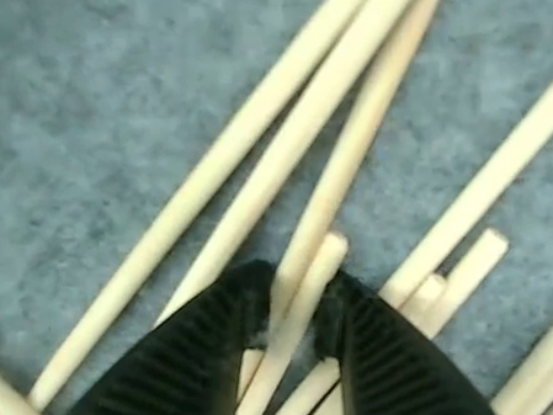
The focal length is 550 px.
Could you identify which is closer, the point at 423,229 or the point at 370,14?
the point at 370,14

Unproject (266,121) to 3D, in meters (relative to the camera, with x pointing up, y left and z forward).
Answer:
(0.016, 0.002, 0.100)

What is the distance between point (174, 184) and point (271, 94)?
0.028 meters

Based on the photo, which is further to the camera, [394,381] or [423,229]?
[423,229]

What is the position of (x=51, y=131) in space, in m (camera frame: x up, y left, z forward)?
(0.014, 0.041, 0.106)

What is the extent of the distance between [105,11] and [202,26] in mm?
16

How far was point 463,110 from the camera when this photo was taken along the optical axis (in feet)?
0.326

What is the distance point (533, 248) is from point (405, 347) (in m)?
0.039

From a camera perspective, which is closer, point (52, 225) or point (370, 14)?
point (370, 14)

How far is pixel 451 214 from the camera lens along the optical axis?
10.8 centimetres

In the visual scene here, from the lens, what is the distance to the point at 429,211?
4.35 inches

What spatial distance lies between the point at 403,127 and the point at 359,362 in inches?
1.70

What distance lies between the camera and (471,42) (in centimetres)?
9.3

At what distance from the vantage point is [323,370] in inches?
5.10

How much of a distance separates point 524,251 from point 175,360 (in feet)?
0.241

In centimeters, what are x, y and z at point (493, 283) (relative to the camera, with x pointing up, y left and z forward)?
(-1.7, -4.8, 11.9)

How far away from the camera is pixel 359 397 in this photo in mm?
90

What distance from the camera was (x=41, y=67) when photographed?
0.100 metres

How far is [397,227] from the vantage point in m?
0.113

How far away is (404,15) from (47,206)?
0.077 meters

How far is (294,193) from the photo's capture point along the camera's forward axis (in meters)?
0.109
